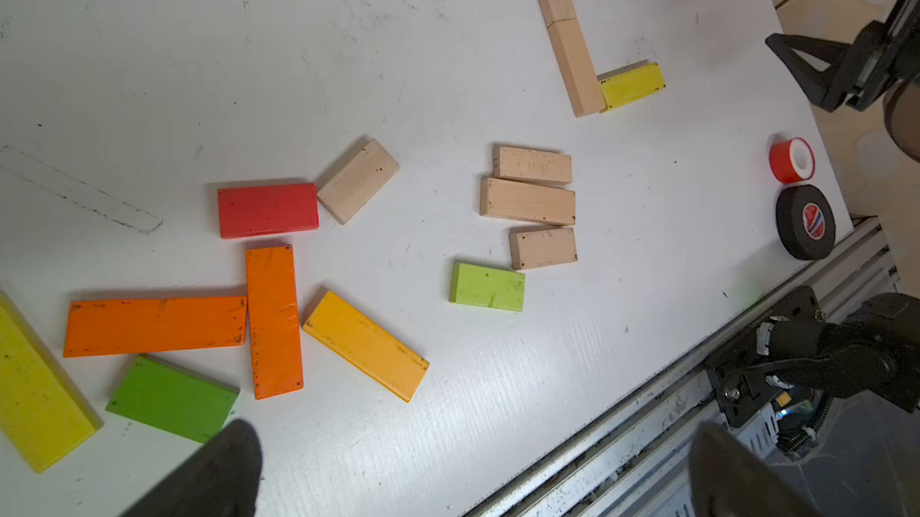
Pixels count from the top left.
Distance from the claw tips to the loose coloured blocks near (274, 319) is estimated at 0.226 m.
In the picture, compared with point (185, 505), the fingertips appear higher.
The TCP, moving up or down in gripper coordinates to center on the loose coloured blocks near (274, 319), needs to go 0.103 m down.
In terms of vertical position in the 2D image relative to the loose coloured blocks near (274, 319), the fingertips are further down.
